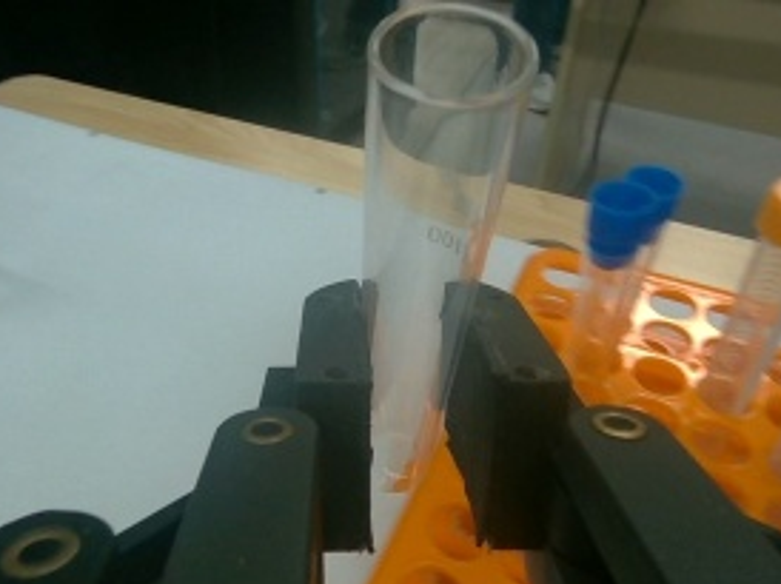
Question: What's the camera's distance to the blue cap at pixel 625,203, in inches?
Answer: ~6.4 inches.

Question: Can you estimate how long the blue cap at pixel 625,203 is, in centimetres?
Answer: ~2.2 centimetres.

